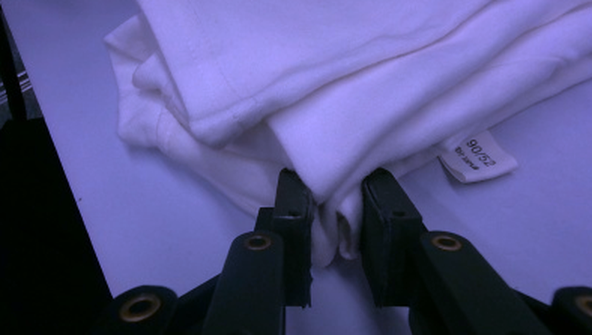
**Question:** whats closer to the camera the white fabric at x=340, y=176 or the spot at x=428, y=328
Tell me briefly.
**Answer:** It's the spot at x=428, y=328.

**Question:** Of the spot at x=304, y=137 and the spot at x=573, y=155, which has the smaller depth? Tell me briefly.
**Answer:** The spot at x=304, y=137.

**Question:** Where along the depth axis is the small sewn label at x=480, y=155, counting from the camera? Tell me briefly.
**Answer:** I'd estimate 96mm.

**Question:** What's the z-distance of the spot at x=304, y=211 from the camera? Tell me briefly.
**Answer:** That's 76mm.

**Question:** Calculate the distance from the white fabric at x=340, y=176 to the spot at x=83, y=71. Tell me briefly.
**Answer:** Roughly 145mm.

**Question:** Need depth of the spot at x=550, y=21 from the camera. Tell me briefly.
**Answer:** 101mm, roughly.

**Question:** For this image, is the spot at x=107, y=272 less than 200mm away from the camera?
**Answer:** yes

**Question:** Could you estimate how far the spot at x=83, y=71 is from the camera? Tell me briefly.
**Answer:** About 161mm from the camera.

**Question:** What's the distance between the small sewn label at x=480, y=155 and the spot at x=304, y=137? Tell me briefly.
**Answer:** Somewhere around 53mm.

